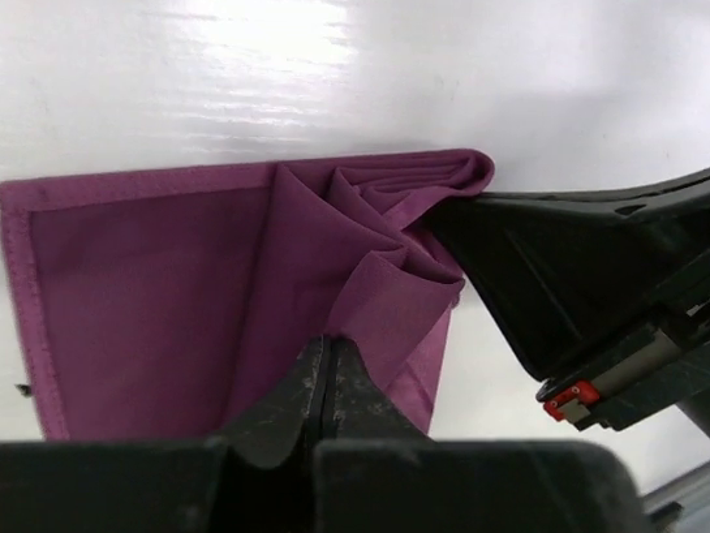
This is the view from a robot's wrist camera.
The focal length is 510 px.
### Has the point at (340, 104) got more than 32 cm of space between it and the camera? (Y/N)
N.

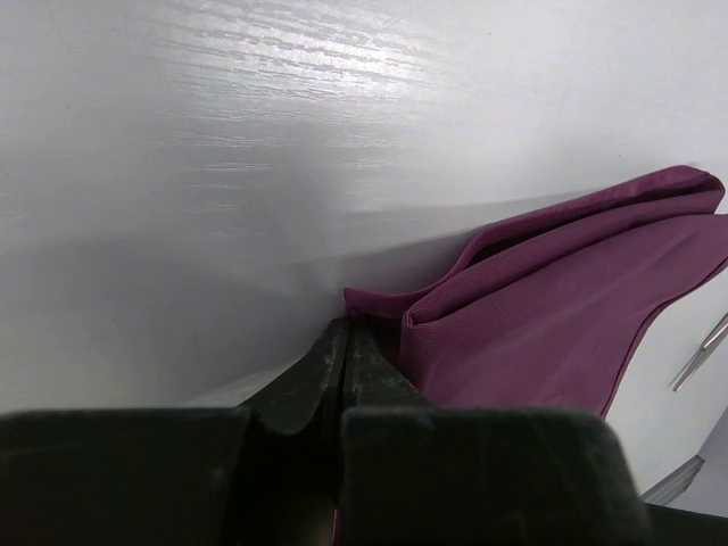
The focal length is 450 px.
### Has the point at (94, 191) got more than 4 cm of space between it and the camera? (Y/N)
Y.

